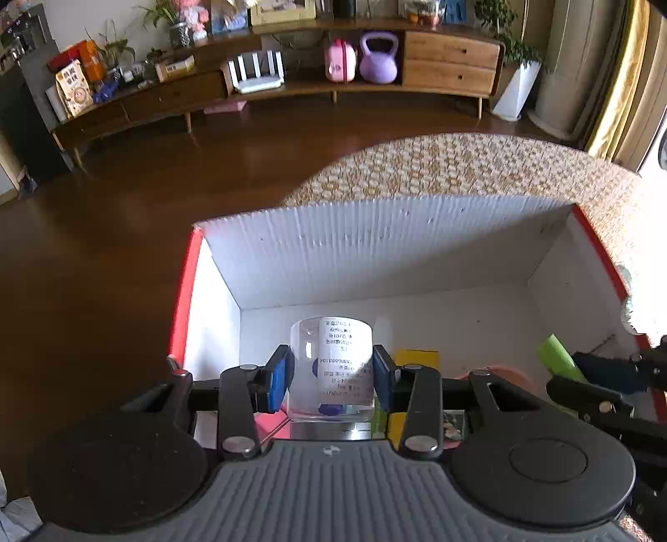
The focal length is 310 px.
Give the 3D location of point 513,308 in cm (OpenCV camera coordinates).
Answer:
(16.7, 2.8, 24.9)

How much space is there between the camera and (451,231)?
204 mm

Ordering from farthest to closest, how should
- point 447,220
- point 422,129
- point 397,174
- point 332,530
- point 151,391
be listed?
point 422,129 → point 397,174 → point 447,220 → point 151,391 → point 332,530

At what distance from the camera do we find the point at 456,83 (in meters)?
1.226

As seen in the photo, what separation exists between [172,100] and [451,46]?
1.356 m

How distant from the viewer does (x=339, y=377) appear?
0.114 m

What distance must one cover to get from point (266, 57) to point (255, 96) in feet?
0.760

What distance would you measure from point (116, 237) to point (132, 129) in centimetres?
100.9

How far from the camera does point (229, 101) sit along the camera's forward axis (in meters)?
1.289

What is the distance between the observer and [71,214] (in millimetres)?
1179

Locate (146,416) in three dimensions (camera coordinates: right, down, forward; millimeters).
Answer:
(-48, 36, 65)

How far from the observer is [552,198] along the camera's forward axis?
18.1 cm

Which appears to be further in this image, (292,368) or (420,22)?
(420,22)

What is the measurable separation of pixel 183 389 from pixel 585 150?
1.959 m

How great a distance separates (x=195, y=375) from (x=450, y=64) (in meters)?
1.586

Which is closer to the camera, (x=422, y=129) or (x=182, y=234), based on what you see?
(x=182, y=234)

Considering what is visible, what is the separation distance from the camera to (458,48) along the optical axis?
1071mm

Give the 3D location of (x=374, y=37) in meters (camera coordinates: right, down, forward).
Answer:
(0.200, -1.092, 1.100)

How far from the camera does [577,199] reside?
34.1 cm

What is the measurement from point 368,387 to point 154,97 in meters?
1.674

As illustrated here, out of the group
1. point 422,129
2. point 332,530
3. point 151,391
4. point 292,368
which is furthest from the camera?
point 422,129

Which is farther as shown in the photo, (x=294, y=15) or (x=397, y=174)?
(x=294, y=15)

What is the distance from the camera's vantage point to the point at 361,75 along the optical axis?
126.2 cm
